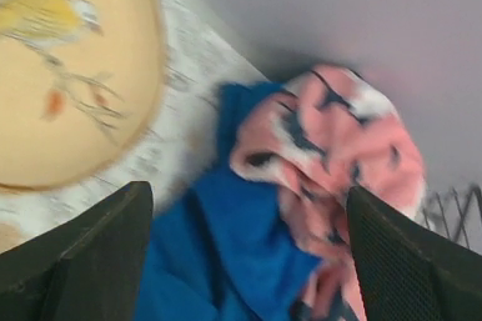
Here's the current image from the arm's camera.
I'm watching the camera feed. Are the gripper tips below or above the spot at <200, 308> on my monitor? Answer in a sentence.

In the shot, the gripper tips are above the spot at <200, 308>.

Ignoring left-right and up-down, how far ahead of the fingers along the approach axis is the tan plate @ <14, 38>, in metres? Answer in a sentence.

The forward offset of the tan plate @ <14, 38> from the gripper's fingertips along the gripper's axis is 0.157 metres.

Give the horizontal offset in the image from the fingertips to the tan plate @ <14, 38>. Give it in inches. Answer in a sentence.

Centering the tool tip on the tan plate @ <14, 38> calls for a sideways translation of 5.7 inches to the left.

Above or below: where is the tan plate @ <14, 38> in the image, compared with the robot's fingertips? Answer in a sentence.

The tan plate @ <14, 38> appears above the robot's fingertips in the image.

